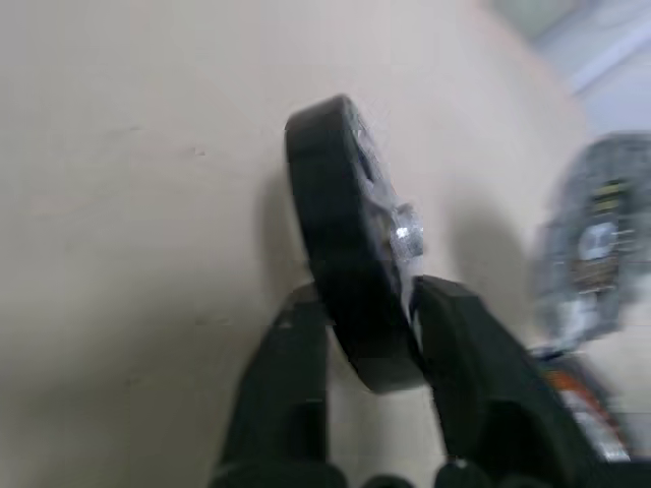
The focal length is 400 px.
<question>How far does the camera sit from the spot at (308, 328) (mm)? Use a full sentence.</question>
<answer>The distance between the lens and the spot at (308, 328) is 76 millimeters.</answer>
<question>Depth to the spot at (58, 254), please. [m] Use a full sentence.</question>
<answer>The camera sees the spot at (58, 254) at a depth of 0.087 meters.</answer>
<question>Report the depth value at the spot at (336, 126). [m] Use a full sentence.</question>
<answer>The spot at (336, 126) is at a depth of 0.091 meters.</answer>
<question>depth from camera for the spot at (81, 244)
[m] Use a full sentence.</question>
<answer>In camera coordinates, the spot at (81, 244) has a depth of 0.091 meters.</answer>
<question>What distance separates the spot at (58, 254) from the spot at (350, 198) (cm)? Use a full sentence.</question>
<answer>The distance separating the spot at (58, 254) and the spot at (350, 198) is roughly 6.5 centimeters.</answer>
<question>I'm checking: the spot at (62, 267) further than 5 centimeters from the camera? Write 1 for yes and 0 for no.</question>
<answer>1</answer>
